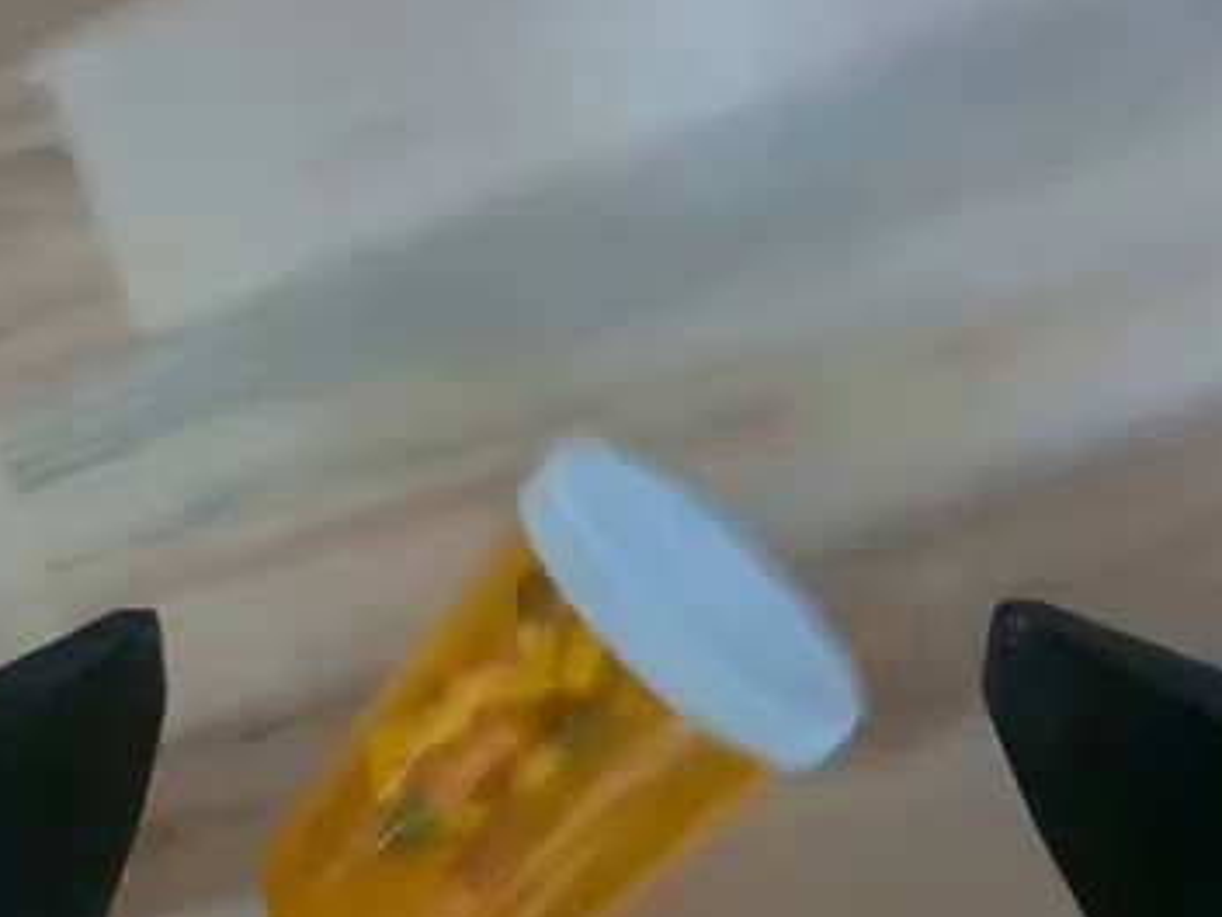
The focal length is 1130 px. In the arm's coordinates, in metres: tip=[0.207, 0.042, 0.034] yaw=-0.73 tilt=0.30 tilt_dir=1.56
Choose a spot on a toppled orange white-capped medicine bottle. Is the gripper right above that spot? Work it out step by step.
Toppled orange white-capped medicine bottle: pixel (532, 738)
Spot straight below the gripper: (584, 636)
Gap right in the image ≈ -0.006 m
Gap up in the image ≈ -0.015 m
Image right, in the arm's axes = (cos(yaw), sin(yaw)) = (cos(-0.73), sin(-0.73)) = (0.745, -0.667)
Image up, in the arm's axes = (-sin(yaw), cos(yaw)) = (0.667, 0.745)
Move = gap right × image right + gap up × image up = -0.006 × (0.745, -0.667) + (-0.015) × (0.667, 0.745) = (-0.014, -0.007) m
Goal = tip + move = (0.207, 0.042) + (-0.014, -0.007) = (0.193, 0.035) m
Distance to move = √((-0.014)² + (-0.007)²) = 0.016 m
Lined up (within 0.02 m)? 0.016 < 0.02, so yes
